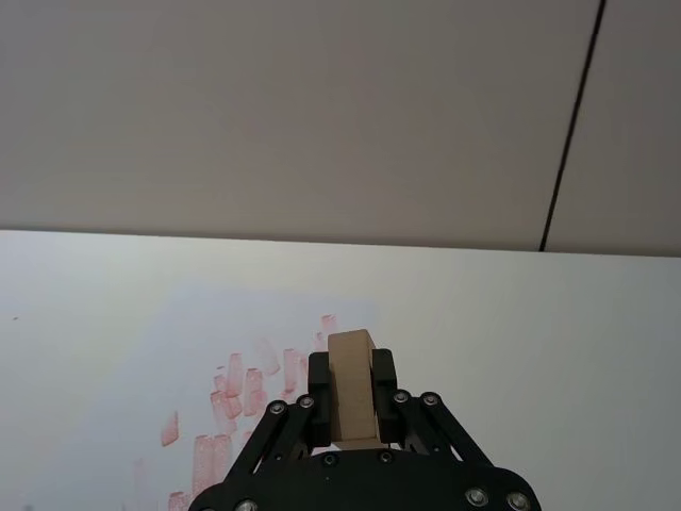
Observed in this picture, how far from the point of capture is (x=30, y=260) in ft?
1.62

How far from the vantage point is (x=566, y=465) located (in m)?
0.26

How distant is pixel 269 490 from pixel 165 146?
386mm

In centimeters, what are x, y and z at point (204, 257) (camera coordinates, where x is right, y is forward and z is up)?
(-14.7, 45.7, -0.1)

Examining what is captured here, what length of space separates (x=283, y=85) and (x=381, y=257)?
185mm

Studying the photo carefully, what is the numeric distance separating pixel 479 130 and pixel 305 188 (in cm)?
16.9

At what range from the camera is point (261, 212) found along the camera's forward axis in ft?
1.46

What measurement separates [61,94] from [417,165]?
0.35m

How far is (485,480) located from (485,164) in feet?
0.98

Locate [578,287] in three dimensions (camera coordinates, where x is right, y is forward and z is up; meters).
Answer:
(0.209, 0.364, -0.028)

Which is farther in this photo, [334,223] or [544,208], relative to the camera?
[334,223]

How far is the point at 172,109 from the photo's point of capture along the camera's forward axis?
388mm

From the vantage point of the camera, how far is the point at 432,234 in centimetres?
41.8

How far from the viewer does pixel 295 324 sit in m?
0.37

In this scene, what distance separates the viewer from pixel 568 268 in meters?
0.38

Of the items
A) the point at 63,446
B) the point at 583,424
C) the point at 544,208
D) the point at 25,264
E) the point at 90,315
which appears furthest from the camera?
the point at 25,264

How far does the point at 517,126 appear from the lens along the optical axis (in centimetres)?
33.2

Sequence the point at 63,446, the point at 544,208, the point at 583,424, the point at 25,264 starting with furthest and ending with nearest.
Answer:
the point at 25,264 → the point at 544,208 → the point at 63,446 → the point at 583,424

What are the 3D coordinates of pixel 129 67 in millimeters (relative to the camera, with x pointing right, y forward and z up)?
(-187, 370, 168)

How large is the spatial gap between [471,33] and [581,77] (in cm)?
8.6

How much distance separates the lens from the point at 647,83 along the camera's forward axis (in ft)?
0.96

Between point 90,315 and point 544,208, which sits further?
point 90,315

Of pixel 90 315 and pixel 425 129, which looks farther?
pixel 90 315
